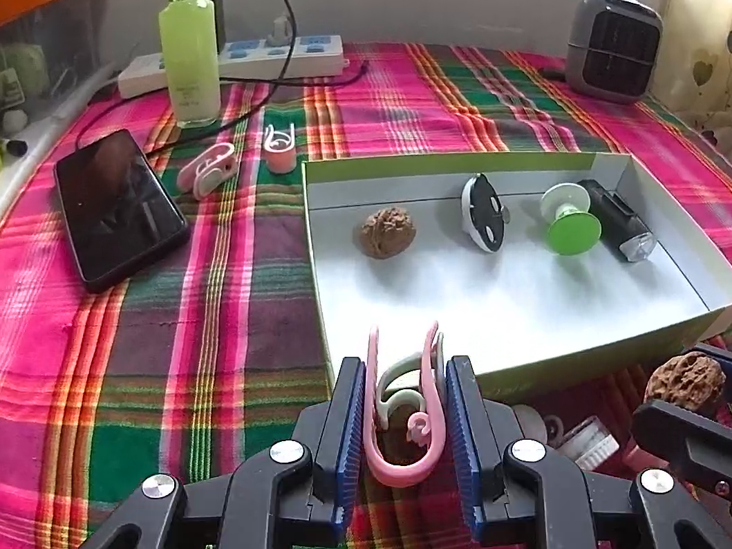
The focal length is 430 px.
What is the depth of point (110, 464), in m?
0.14
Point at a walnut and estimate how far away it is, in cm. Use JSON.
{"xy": [387, 232], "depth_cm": 21.4}
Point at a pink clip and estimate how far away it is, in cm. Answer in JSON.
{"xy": [218, 164], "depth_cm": 25.8}
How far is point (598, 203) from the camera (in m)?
0.26
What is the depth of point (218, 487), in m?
0.07
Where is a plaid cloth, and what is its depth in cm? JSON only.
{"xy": [60, 395], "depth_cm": 15.0}
